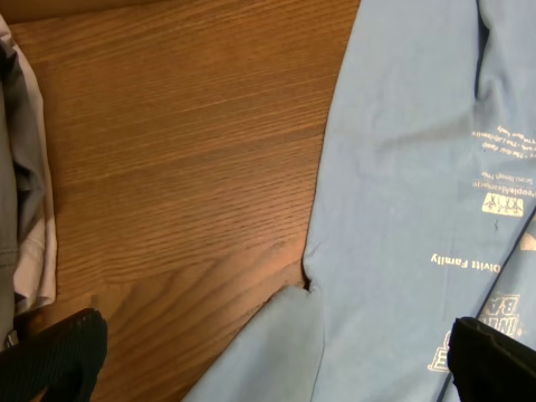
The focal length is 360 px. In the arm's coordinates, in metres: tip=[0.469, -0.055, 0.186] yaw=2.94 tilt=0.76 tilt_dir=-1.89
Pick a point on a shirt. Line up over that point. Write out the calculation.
Shirt: at (424, 168)
Going straight down, the gripper lands at: (250, 320)
Error right in the picture ≈ 0.154 m
Error up in the picture ≈ 0.134 m
Picture right, in the arm's axes = (cos(yaw), sin(yaw)) = (cos(2.94), sin(2.94)) = (-0.980, 0.200)
Picture up, in the arm's axes = (-sin(yaw), cos(yaw)) = (-0.200, -0.980)
Move = error right × picture right + error up × picture up = 0.154 × (-0.980, 0.200) + 0.134 × (-0.200, -0.980) = (-0.178, -0.101) m
Target = tip + move = (0.469, -0.055) + (-0.178, -0.101) = (0.291, -0.156) m
Distance to move = √((-0.178)² + (-0.101)²) = 0.205 m
Lined up before the move (within 0.02 m)? 0.205 ≥ 0.02, so no
